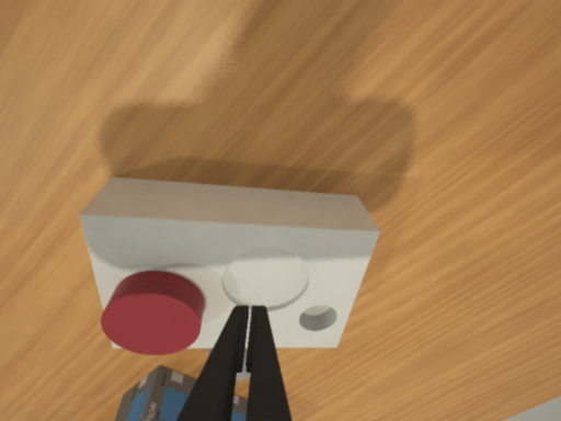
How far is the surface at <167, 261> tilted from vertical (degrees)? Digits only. 90
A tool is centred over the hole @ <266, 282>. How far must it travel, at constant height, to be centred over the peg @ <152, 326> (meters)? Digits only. 0.06
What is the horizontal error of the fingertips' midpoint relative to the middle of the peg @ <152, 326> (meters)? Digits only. 0.06
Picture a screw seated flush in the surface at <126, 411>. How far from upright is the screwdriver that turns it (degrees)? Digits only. 90
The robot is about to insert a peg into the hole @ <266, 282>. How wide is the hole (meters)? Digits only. 0.05
